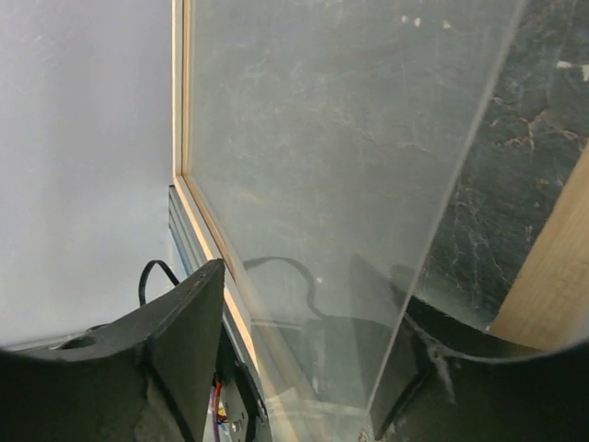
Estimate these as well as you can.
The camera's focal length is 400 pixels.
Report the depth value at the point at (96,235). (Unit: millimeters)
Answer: 629 millimeters
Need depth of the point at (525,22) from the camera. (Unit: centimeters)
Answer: 10.3 centimeters
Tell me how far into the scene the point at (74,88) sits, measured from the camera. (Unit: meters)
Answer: 0.513 meters
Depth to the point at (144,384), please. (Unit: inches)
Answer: 2.7 inches
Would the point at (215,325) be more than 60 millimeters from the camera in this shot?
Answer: yes
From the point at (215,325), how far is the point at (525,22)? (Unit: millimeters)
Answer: 125 millimeters
